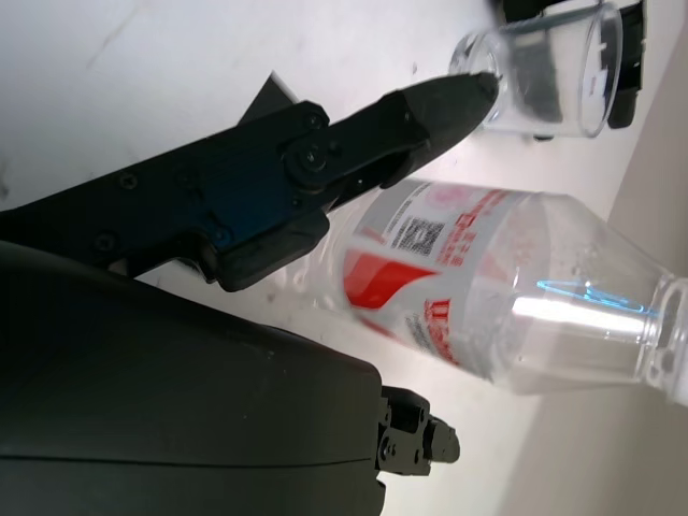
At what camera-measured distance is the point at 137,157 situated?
0.15m
